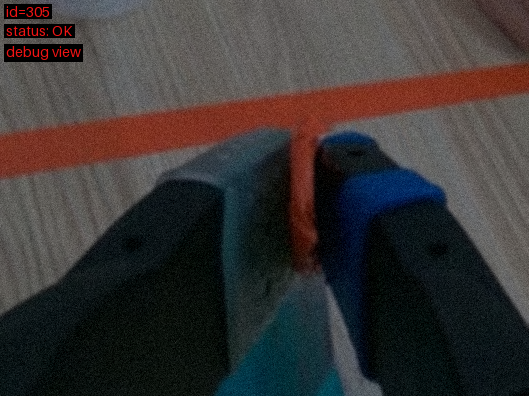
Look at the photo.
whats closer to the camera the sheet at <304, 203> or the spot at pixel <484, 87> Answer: the sheet at <304, 203>
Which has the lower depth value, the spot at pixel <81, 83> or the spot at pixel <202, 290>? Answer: the spot at pixel <202, 290>
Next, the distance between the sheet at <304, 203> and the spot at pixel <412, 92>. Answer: 27.4 centimetres
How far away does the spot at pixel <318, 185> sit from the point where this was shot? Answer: 12.5 centimetres
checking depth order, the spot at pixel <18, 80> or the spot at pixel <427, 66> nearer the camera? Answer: the spot at pixel <18, 80>
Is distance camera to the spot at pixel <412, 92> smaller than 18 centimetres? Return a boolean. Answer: false
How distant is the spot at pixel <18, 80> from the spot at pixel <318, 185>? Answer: 23.8 centimetres
